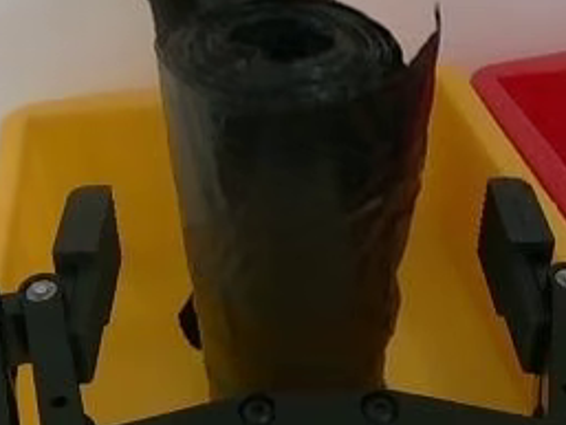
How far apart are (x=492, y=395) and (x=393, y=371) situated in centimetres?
3.4

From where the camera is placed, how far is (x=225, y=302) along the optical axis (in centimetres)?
17.7

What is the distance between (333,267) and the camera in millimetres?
164

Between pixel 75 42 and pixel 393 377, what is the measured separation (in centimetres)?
18.1

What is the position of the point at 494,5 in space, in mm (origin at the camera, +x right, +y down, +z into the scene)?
(95, -93, 382)

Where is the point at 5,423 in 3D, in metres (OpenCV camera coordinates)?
(-0.043, 0.032, 0.140)

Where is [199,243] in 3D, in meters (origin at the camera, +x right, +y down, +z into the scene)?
(-0.016, 0.006, 0.173)

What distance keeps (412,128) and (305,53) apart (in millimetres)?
24

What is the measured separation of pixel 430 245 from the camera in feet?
1.16

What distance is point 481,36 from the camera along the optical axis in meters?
0.39

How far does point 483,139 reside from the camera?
299mm

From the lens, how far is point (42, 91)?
363 millimetres

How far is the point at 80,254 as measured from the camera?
164 millimetres

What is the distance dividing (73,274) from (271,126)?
0.165 ft

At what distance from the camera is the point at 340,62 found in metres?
0.15

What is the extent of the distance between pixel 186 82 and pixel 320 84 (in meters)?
0.02

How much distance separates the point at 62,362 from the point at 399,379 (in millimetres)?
179

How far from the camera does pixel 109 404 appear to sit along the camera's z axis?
0.975 feet
